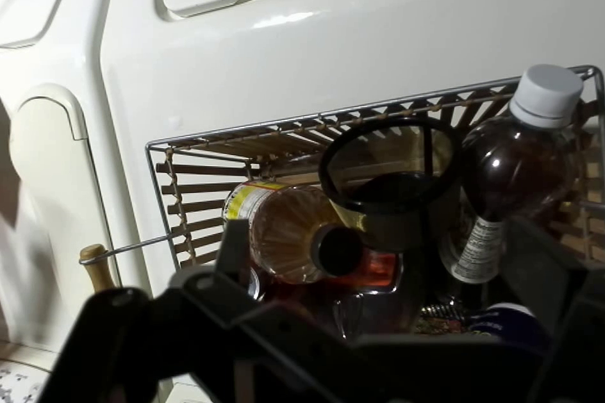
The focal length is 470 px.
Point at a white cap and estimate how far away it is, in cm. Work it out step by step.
Pixel: (550, 88)
Endpoints: (534, 126), (558, 66)
Apparent size = √((558 − 534)² + (126 − 66)²) = 65 px
Actual size ≈ 3.4 cm
Depth = focal length × actual size ÷ apparent size = 470 × 3.4 ÷ 65 = 24.6 cm
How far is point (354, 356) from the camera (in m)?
0.083
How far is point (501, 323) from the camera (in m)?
0.300
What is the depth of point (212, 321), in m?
0.102
